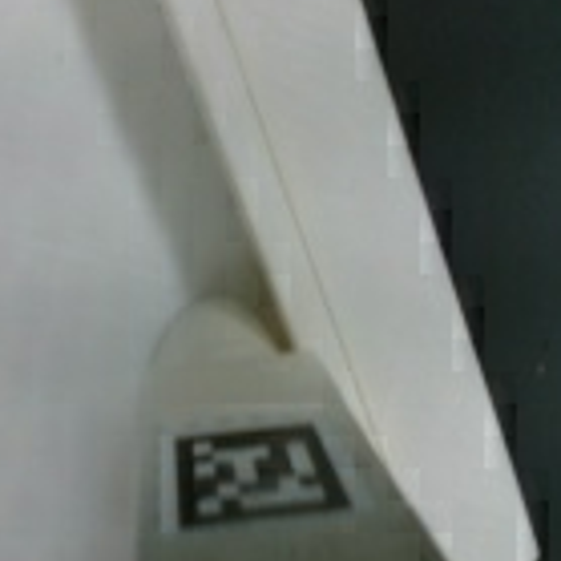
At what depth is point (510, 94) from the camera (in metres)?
0.151

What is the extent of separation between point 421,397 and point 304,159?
0.034 meters

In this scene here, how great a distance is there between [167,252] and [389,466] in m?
0.052

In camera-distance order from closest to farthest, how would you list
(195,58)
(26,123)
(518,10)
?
(195,58) < (26,123) < (518,10)

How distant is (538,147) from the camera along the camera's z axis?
15.4cm

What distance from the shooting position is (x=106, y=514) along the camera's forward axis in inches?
5.46

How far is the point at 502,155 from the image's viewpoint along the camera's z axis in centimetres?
15.2

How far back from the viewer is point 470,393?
0.124m

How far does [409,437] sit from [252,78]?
0.159 feet

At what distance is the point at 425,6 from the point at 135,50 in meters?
0.063

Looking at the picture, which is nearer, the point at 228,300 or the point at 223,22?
the point at 223,22

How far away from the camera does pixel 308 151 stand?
0.112 meters

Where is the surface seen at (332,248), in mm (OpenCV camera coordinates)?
(9, -3, 115)

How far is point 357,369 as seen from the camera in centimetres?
11.9

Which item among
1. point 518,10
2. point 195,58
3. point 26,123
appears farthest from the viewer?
point 518,10

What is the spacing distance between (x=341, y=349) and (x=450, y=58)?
5.2 cm

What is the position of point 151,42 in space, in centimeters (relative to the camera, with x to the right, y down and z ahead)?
(-2.6, -2.7, 13.0)

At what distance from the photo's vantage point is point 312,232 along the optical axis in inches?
4.49

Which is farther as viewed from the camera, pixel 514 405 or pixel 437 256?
pixel 514 405

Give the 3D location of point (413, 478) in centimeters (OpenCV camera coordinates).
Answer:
(2.5, 2.1, 12.4)

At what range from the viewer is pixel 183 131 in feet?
0.437

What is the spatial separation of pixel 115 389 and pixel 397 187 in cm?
6.4

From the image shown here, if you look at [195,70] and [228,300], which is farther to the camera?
[228,300]
